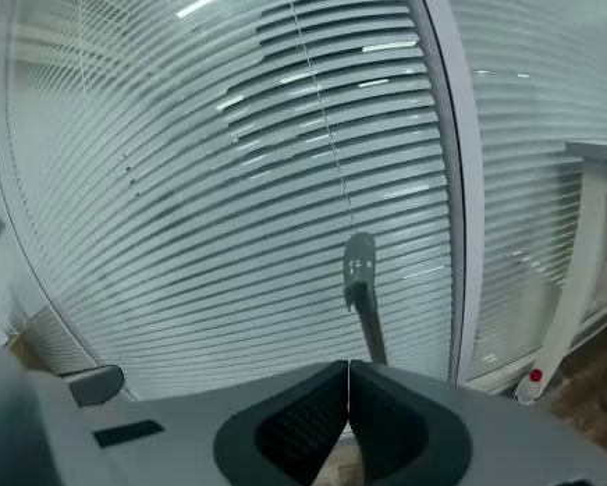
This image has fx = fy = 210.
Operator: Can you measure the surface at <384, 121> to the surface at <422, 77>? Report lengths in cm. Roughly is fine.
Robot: 8
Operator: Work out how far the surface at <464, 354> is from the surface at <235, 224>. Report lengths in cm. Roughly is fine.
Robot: 53
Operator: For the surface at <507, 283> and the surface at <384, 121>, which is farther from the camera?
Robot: surface at <507, 283>
